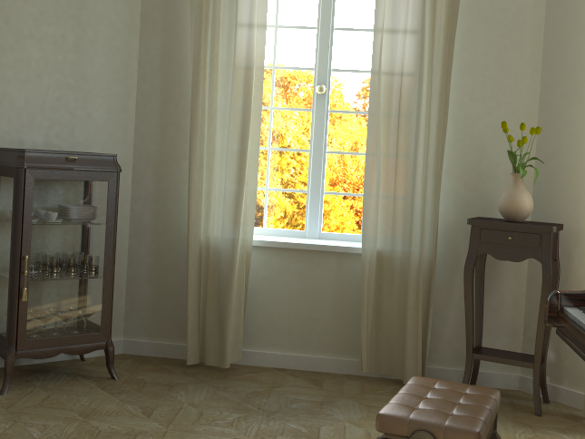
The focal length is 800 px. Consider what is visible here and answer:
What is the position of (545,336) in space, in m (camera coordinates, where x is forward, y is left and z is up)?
(5.01, -1.55, -0.71)

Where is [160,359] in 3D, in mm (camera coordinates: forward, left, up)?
(5518, 903, -953)

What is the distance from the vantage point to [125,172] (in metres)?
5.50

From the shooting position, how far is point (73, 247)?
4.73 metres

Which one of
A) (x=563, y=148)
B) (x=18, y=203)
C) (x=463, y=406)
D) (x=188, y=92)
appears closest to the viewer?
(x=463, y=406)

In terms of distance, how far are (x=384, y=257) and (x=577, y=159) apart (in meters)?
1.35

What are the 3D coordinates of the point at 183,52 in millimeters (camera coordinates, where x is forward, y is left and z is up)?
(5434, 743, 1143)

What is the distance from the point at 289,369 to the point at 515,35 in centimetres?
266

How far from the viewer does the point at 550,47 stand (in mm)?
5129

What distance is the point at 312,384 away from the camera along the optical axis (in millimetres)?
5164

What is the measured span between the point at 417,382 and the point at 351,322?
219 cm

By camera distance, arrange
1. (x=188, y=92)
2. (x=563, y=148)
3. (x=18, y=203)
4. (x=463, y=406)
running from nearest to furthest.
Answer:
(x=463, y=406) → (x=18, y=203) → (x=563, y=148) → (x=188, y=92)

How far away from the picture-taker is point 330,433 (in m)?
4.27

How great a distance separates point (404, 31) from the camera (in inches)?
201

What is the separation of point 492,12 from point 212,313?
269cm

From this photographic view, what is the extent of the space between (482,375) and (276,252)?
5.18 feet

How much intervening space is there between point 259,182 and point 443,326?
1.61 metres

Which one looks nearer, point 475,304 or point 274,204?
point 475,304

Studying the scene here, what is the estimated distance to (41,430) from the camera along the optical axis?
4031 millimetres

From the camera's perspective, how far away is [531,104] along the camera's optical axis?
205 inches

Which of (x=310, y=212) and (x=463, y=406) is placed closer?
(x=463, y=406)

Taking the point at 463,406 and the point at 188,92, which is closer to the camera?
the point at 463,406

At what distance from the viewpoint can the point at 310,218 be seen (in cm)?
571
